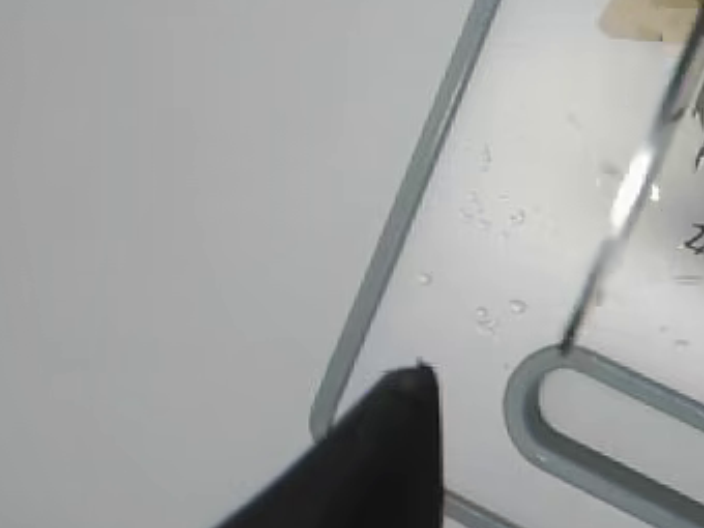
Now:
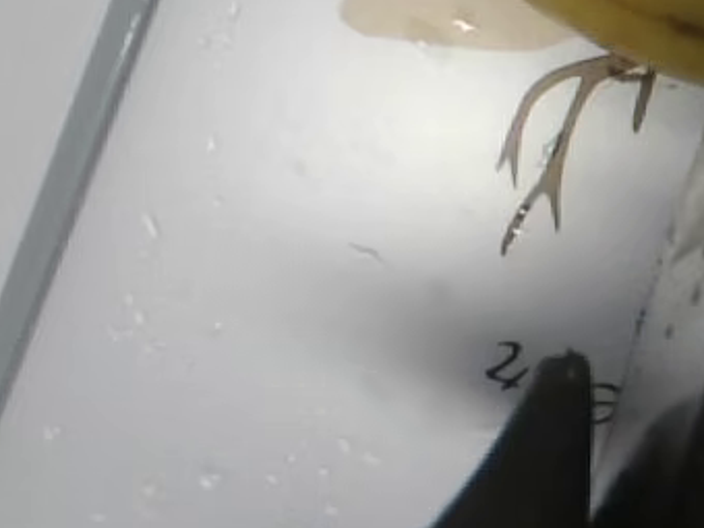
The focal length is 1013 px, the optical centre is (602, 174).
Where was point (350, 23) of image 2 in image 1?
[604, 31]
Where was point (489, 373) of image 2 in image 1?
[686, 244]
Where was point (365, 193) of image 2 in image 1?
[611, 133]
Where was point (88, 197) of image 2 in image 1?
[449, 137]
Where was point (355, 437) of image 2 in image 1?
[603, 284]
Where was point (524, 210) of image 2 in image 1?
out of view
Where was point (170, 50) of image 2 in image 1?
[499, 49]
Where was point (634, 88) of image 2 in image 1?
out of view
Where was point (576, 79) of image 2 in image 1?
out of view
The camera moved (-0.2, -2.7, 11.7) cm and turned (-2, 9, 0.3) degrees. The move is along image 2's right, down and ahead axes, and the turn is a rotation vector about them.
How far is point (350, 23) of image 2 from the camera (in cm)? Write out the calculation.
In image 1: (604, 31)
Lens distortion: small
Corrected for the turn = (604, 31) rotated by (2, -9, -0.3) degrees = (442, -7)
Shift in x = 442 - 350 = 92 px
Pixels from centre = 442 - 602 = -160 px
Depth = (focal length * move right - pixels from centre * move ahead) / shift = (1013 * (-0.2) - (-160) * 11.7) / 92 = (-202.6 - (-1872)) / 92 = 1669.4 / 92 = 18.1 cm
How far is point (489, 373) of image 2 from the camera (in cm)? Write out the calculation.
In image 1: (686, 244)
Lens distortion: small
Corrected for the turn = (686, 244) rotated by (2, -9, -0.3) degrees = (527, 208)
Shift in y = 208 - 373 = -165 px
Pixels from centre = 208 - 174 = 34 px
Depth = (focal length * move down - pixels from centre * move ahead) / shift = (1013 * (-2.7) - 34 * 11.7) / (-165) = (-2735.1 - 397.8) / (-165) = -3132.9 / (-165) = 19.0 cm
